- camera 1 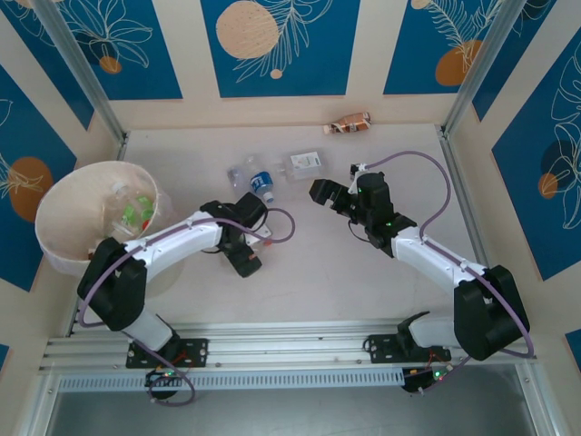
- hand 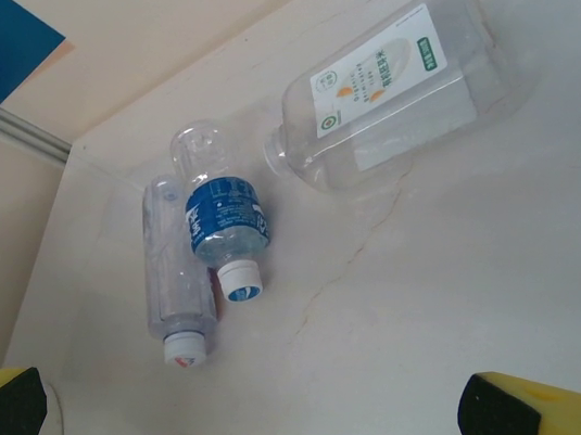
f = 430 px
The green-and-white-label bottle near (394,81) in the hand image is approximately 8.9 cm in width.
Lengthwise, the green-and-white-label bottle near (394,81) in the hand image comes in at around 15.4 cm.
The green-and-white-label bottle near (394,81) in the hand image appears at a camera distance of 25.5 cm.
